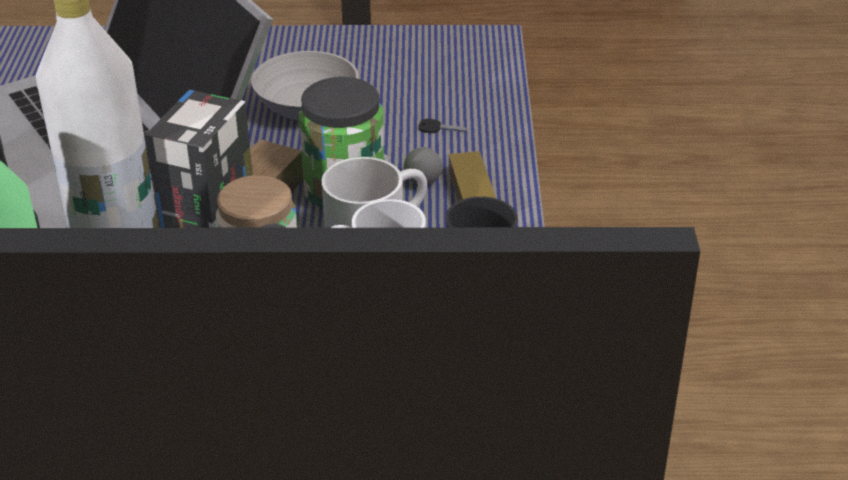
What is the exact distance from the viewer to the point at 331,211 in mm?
1339

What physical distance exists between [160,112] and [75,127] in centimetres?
34.5

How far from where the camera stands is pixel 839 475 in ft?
7.320

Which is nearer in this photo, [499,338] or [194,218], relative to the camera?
[499,338]

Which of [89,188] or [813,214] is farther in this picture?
[813,214]

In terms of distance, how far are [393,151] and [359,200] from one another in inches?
5.35

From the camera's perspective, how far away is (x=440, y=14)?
3520 millimetres

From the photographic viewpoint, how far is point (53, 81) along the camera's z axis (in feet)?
3.899

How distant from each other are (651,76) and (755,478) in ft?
4.313

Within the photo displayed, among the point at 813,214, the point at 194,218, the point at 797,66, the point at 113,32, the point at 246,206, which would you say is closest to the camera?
the point at 246,206

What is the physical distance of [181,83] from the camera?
4.982ft

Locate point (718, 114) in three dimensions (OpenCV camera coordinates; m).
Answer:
(0.699, -0.298, 3.125)

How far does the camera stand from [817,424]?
2325 mm

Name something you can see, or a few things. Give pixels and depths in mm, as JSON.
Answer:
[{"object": "ball", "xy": [424, 163], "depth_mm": 1445}, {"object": "jar", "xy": [338, 128], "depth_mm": 1366}]

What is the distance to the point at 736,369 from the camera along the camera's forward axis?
243.6 cm

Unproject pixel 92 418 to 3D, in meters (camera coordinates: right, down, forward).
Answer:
(-0.182, 0.098, 0.724)

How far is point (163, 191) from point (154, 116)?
27.0cm

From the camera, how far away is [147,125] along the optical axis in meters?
1.552
